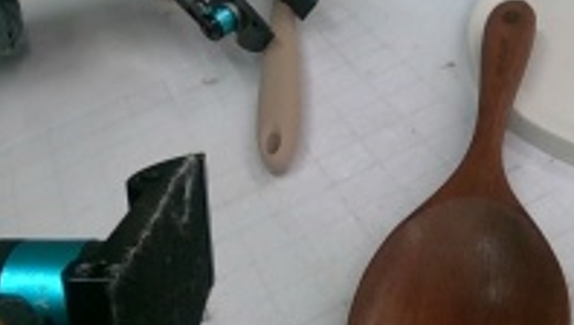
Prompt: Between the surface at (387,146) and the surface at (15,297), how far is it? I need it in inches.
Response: Approx. 9.2 inches

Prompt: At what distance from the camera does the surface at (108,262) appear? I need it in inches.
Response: Approx. 2.8 inches

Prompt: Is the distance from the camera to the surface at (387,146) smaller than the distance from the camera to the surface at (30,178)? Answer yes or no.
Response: Yes

